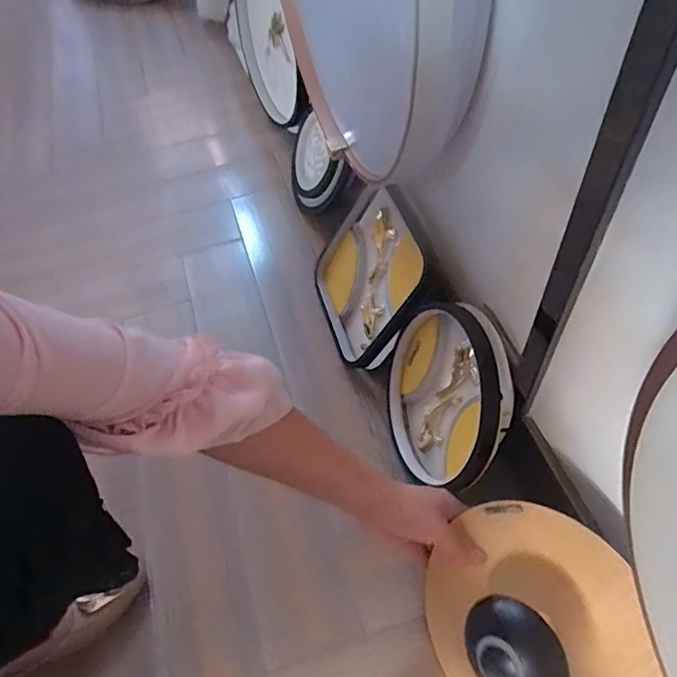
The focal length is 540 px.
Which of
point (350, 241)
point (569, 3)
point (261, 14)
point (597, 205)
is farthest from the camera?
point (261, 14)

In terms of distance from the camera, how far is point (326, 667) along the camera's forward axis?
0.530 m

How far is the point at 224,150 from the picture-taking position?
98.5cm

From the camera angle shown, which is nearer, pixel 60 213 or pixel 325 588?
pixel 325 588

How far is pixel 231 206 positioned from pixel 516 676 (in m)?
0.797

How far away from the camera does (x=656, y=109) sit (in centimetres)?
28.3

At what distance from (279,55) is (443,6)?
2.316 ft

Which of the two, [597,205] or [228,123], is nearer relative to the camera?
[597,205]

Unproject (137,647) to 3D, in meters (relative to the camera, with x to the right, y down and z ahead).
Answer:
(-0.199, 0.305, 0.535)

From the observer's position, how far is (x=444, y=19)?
38.5 centimetres

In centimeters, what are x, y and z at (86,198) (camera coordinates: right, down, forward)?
(-42.0, -23.4, 90.5)

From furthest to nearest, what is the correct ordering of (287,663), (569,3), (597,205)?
(287,663) > (569,3) > (597,205)

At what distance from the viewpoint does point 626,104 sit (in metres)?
0.288

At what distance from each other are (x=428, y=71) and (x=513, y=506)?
36.2 centimetres

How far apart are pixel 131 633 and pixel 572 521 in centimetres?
43.4

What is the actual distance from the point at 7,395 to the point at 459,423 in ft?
1.333

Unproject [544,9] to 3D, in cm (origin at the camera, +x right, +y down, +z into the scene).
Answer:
(16.2, -25.8, 42.5)

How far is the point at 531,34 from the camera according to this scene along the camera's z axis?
0.435m

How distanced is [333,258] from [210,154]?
1.247 ft

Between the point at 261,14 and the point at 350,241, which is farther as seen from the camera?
the point at 261,14

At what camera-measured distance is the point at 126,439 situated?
1.089 feet

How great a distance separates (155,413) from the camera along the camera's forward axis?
33.6 cm

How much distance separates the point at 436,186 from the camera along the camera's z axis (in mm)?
549
